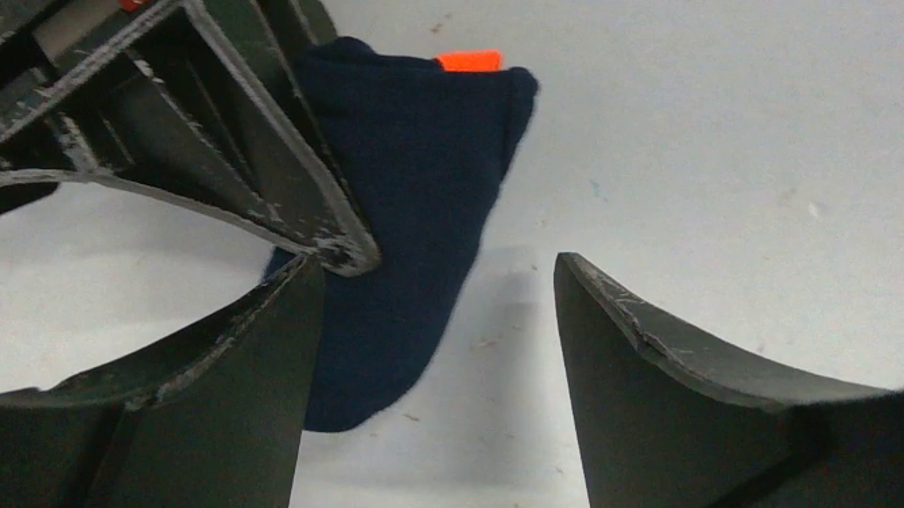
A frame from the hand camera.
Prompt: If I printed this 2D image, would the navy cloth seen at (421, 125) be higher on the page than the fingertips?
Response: Yes.

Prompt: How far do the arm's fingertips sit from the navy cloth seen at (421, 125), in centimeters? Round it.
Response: Distance is 4 centimeters.

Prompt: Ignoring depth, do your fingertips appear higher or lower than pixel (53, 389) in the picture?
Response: The fingertips are higher in the picture.

